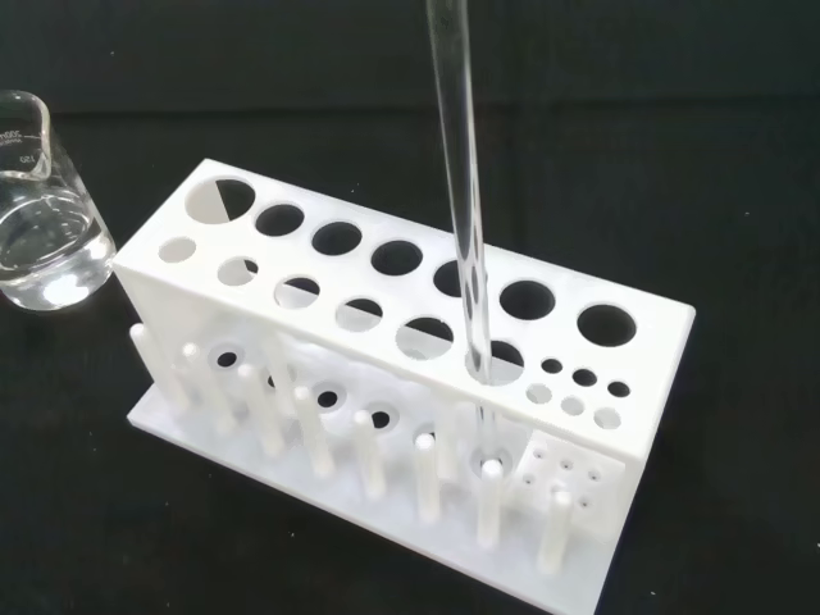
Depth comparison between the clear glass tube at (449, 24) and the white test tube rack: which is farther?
the white test tube rack
